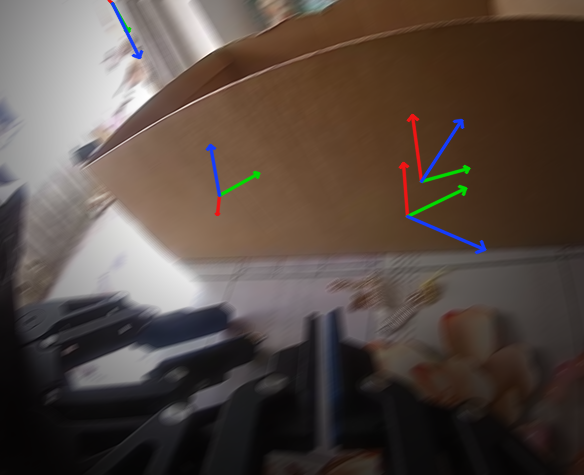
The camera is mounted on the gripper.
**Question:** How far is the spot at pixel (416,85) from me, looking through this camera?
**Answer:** Approx. 8.1 centimeters

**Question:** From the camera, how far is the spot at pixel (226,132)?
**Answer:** Approx. 12.0 centimeters

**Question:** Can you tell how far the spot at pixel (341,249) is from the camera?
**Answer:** Approx. 16.9 centimeters

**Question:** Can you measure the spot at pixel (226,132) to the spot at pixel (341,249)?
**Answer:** Approx. 8.9 centimeters

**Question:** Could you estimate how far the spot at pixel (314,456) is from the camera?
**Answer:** Approx. 11.0 centimeters

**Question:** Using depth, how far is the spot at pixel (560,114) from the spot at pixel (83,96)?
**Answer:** Approx. 290.0 centimeters

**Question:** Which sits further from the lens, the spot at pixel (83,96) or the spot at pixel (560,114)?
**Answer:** The spot at pixel (83,96)

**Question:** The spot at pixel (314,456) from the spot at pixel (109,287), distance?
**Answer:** Approx. 27.3 centimeters

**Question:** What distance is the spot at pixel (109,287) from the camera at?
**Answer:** Approx. 28.6 centimeters

